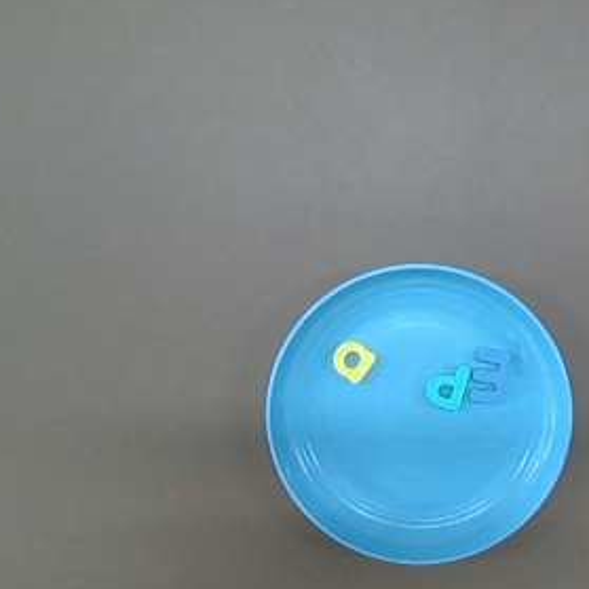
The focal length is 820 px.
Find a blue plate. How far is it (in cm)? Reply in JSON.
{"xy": [421, 404], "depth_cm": 54.7}
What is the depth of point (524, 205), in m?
0.54
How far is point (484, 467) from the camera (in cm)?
55.1
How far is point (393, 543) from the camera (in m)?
0.55
